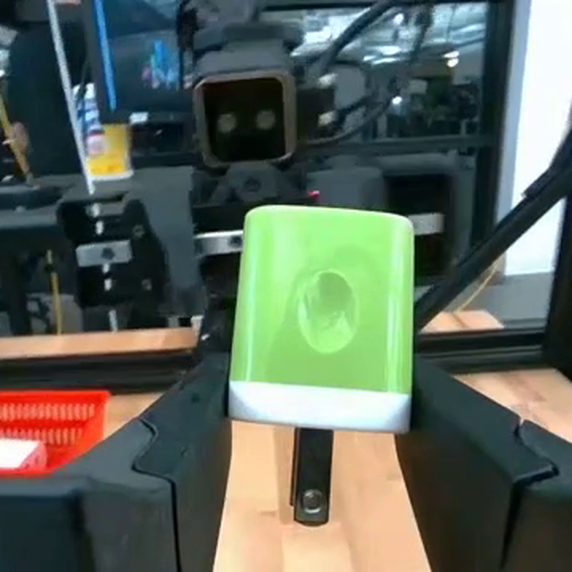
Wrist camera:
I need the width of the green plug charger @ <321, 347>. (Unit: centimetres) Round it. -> ~3 cm
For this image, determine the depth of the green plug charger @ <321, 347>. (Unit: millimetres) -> ~86 mm
